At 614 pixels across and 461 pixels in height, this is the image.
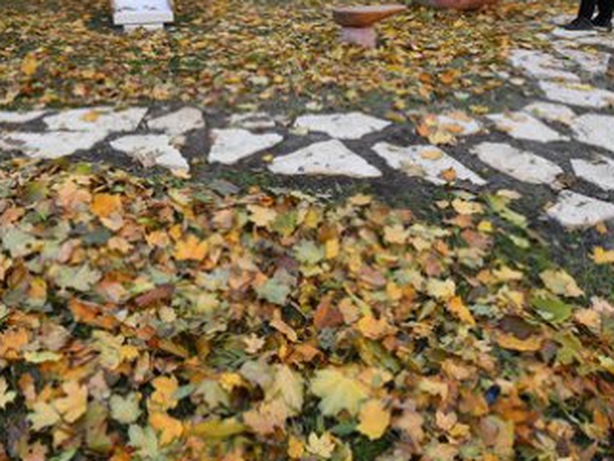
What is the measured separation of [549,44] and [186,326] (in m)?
5.08

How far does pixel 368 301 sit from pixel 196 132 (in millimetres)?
1774

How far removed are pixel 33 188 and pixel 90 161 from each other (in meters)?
0.48

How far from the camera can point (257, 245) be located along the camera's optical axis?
2798 millimetres

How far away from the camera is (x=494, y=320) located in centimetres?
265

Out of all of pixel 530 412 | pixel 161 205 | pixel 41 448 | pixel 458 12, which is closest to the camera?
pixel 41 448

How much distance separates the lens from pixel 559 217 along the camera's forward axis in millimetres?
3324

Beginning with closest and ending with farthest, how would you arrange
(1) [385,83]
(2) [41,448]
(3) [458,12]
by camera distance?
1. (2) [41,448]
2. (1) [385,83]
3. (3) [458,12]

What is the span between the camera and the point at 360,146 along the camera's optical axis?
3.80 meters

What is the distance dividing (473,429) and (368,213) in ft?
3.91

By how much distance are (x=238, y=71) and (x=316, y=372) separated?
3.39m

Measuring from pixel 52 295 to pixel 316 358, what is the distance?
1.02 m

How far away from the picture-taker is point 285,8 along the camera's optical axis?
7.96 metres

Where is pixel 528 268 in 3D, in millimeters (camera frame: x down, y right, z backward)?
(157, 949, -2956)

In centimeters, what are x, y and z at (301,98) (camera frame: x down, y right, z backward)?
(-95, -6, -453)

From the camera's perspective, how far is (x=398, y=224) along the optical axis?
3.06 m

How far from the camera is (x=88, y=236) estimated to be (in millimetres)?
2663

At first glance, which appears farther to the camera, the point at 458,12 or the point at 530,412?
the point at 458,12

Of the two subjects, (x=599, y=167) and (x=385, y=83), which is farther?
(x=385, y=83)

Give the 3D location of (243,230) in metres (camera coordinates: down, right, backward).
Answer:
(0.00, -0.30, -2.90)

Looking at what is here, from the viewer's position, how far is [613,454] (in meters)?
2.24

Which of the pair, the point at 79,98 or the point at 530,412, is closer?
the point at 530,412

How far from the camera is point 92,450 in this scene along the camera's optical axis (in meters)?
1.89
